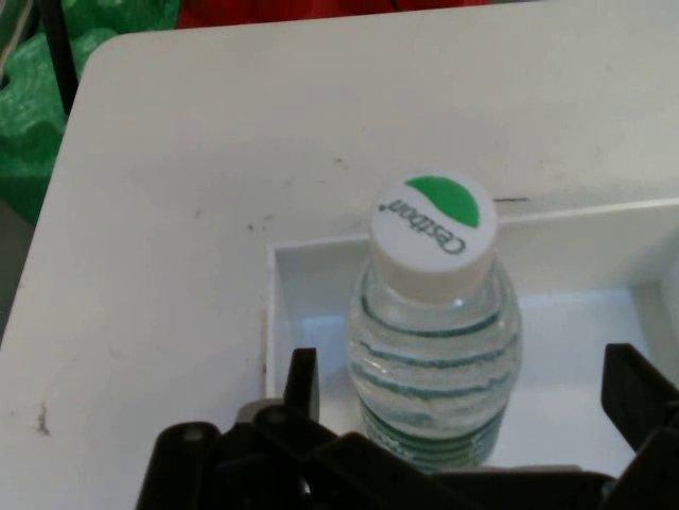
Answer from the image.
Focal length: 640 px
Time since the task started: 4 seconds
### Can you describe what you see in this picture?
A clear bottle with a white and green cap stands in an open white box on a white table, with black gripper fingers in the foreground.

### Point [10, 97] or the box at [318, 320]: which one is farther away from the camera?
Point [10, 97].

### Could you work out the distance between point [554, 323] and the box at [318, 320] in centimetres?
12.5 centimeters.

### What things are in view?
I can see a bottle, an open white box, a white table, black gripper parts, and some green and red material in the background.

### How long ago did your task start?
The task started 4 seconds ago.

